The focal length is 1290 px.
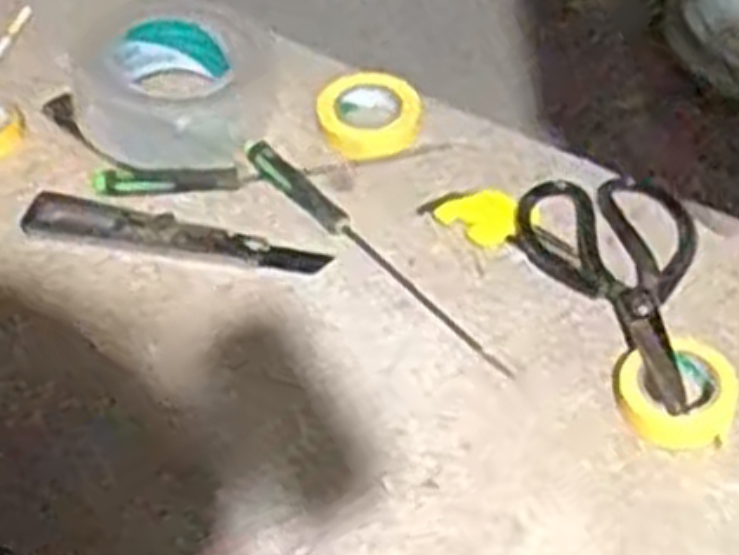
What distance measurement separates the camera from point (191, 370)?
2.436ft

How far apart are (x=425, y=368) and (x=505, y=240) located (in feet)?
0.349

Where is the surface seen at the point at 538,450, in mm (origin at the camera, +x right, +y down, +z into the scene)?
(90, 91, 680)

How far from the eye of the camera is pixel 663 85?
2350 millimetres

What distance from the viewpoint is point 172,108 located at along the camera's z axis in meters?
0.837

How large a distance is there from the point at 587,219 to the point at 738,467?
18.8cm

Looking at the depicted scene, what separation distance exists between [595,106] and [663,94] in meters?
0.129

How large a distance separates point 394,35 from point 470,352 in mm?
1871

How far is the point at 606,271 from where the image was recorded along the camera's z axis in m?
0.742

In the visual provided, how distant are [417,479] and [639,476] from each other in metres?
0.116

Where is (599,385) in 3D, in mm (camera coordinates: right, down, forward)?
(126, 59, 700)

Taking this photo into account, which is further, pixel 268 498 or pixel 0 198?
pixel 0 198

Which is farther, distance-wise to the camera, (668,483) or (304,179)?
(304,179)

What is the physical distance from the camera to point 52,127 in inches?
33.48

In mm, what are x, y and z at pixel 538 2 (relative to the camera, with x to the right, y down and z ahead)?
(334, -543, 2540)

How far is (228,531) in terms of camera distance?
2.167 feet

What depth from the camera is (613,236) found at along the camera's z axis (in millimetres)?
767

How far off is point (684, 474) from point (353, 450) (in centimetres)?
17.3

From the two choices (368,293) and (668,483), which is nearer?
(668,483)

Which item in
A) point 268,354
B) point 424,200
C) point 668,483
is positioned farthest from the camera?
point 424,200

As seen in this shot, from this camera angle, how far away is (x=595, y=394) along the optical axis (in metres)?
0.698

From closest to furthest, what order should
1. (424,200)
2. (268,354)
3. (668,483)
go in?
1. (668,483)
2. (268,354)
3. (424,200)

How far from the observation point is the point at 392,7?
8.454ft
